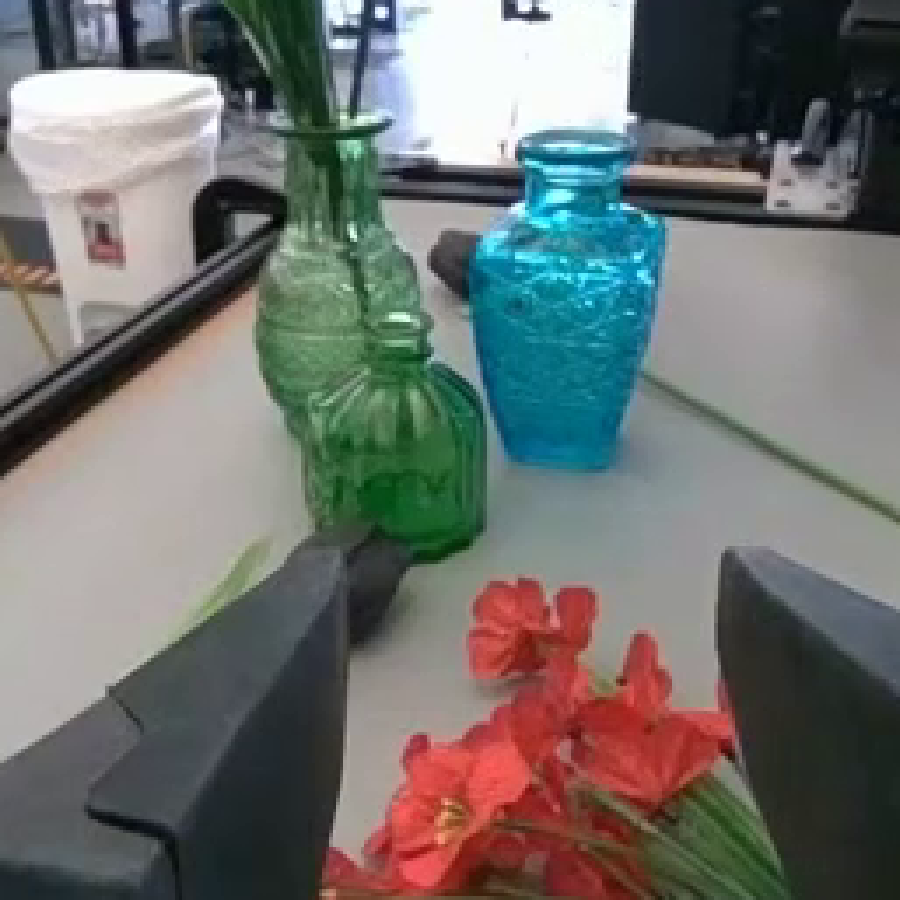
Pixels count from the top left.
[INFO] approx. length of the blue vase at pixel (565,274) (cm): 13.5
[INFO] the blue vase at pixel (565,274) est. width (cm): 7.1
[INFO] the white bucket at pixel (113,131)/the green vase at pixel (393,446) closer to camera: green vase
